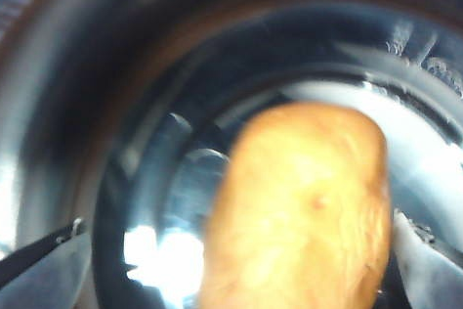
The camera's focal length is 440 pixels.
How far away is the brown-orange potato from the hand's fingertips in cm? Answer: About 2.7 centimeters
